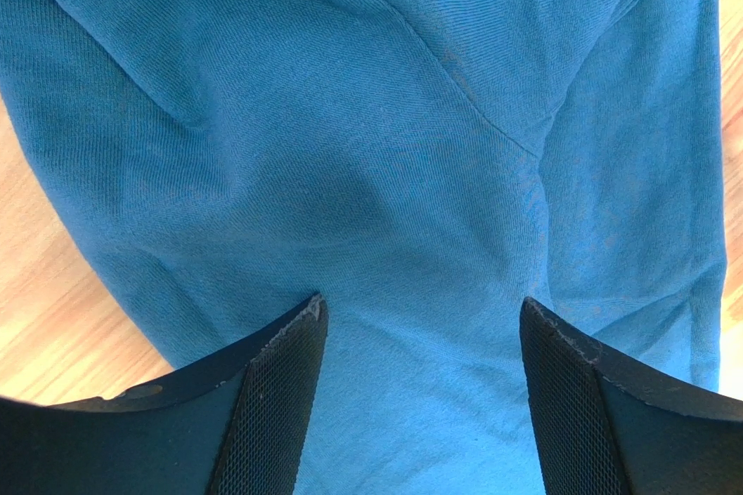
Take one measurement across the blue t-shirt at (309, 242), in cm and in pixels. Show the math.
Physical span ≈ 23.5 cm
Edge pixels: (76, 242), (723, 242)
Span in pixels = 723 − 76 = 647 px
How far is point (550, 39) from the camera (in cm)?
14.3
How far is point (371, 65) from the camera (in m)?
0.127
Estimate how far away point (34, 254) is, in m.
0.119
